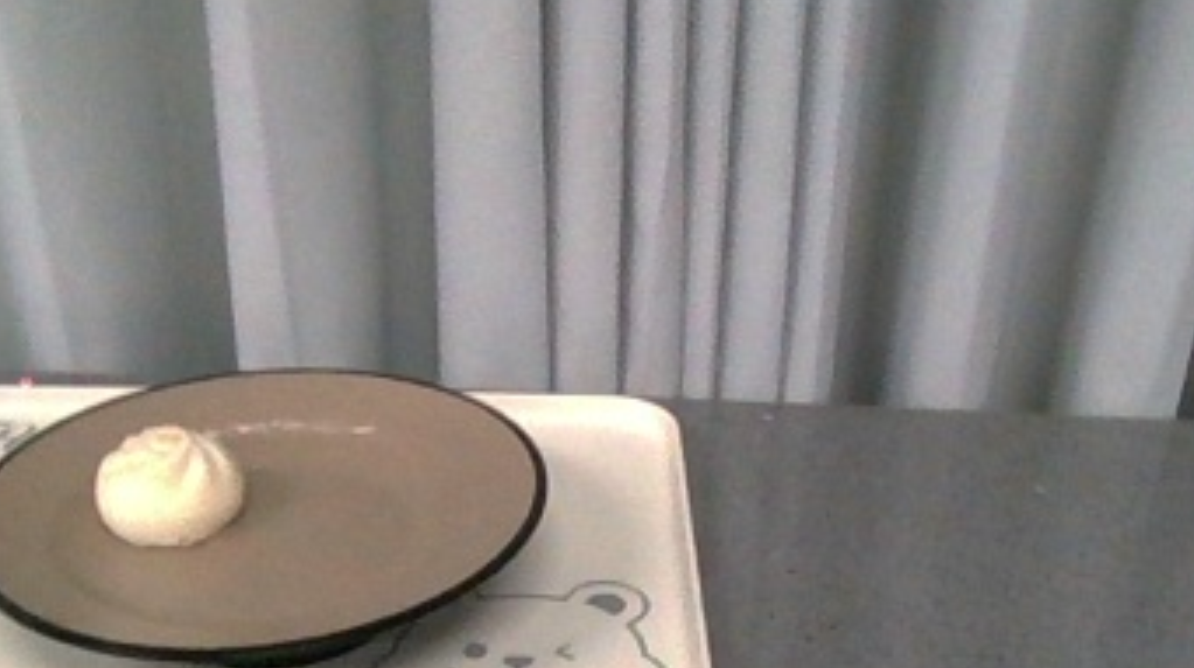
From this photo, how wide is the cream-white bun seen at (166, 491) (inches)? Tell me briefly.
The cream-white bun seen at (166, 491): about 2.2 in.
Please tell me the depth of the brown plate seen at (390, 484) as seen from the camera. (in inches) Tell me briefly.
Close to 23.8 in.
